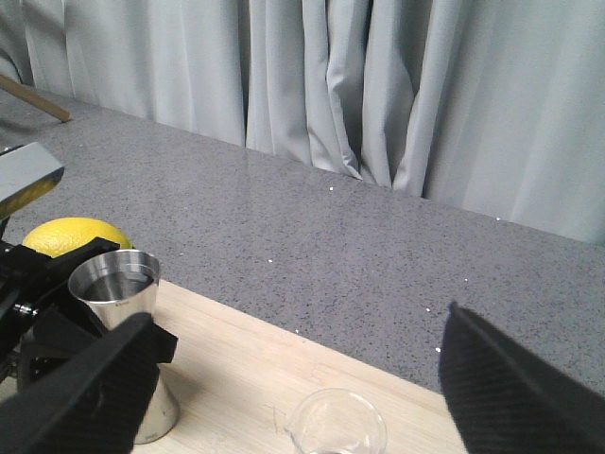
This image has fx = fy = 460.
Suppose a straight sweep across the picture passes the jigger and then the cup. Does it end on the left or right side?
Right.

In which direction, leftward or rightward from the camera, would a sideways sweep of the cup bring it into contact with the jigger?
Leftward.

If someone wants the gripper to touch the lemon, which way, right or left, should they move it in the camera's view?
Left.

Which of the image's two halves, left or right, should you print if you want the lemon in the print?
Left.

